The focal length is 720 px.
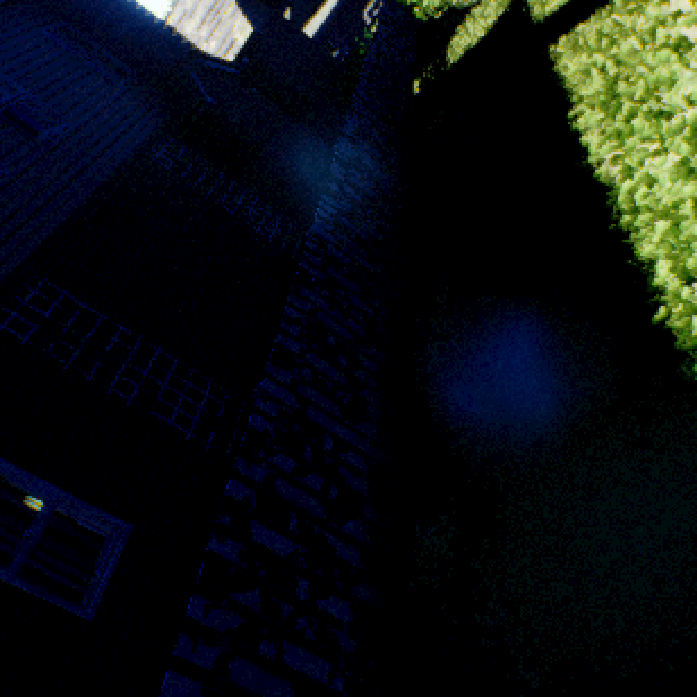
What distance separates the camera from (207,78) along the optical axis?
1446cm

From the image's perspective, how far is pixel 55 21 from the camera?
13.4 meters

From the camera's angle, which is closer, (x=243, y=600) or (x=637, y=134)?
(x=243, y=600)

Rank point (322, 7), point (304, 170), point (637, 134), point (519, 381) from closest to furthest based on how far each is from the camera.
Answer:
1. point (519, 381)
2. point (637, 134)
3. point (304, 170)
4. point (322, 7)

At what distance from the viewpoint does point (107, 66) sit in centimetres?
1396

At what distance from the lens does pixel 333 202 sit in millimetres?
8357

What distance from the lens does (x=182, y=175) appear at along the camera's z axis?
41.5 feet

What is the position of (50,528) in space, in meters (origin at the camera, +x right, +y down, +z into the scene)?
(-2.93, 1.73, 7.79)

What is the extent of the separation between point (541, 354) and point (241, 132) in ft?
35.6

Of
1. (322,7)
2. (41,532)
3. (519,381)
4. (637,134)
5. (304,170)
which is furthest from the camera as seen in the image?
(322,7)

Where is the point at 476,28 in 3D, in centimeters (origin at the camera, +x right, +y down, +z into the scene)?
(249, -621, 1318)

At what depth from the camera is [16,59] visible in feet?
38.7

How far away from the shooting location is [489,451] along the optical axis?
4478mm

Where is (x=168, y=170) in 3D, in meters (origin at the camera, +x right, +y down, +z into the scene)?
(-3.06, -3.13, 12.50)

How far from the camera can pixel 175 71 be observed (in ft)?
45.5

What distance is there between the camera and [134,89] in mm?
13581

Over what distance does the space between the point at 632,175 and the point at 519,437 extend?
202 centimetres

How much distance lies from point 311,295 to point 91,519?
3.20 m

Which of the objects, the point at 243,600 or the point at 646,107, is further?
the point at 646,107

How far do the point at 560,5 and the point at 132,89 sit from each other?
8168mm

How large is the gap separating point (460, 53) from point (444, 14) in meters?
6.35

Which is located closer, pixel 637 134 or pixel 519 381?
pixel 519 381

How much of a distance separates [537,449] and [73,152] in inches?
375
